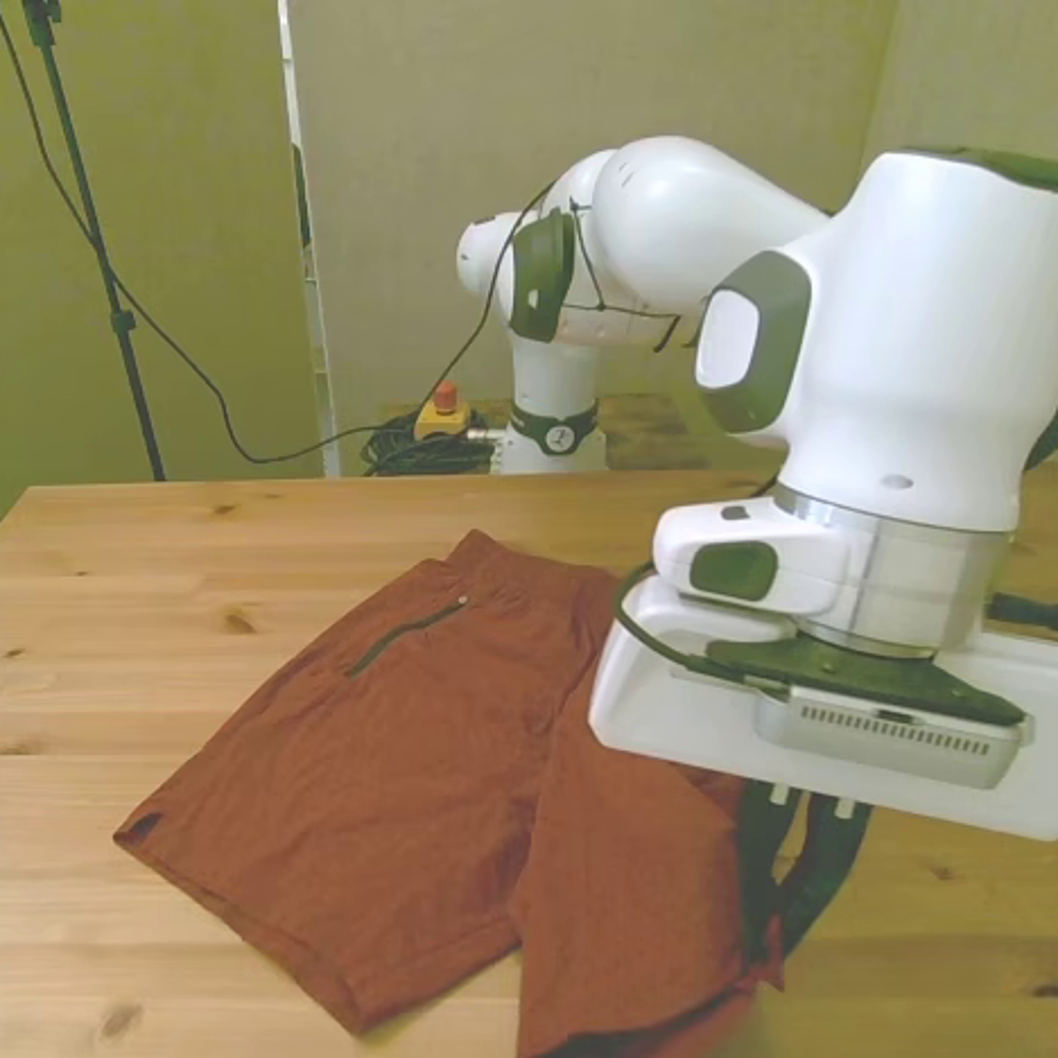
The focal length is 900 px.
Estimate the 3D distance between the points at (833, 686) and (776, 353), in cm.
13.8
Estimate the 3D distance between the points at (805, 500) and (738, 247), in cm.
28.4
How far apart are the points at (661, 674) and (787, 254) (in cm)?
19.2
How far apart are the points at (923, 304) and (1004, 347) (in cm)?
3.0
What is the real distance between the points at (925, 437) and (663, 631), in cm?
12.1
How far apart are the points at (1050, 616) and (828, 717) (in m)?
0.09
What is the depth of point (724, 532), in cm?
34.8
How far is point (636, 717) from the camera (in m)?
0.38
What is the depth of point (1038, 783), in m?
0.35
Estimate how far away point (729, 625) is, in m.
0.36
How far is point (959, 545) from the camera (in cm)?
32.0
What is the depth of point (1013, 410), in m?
0.31
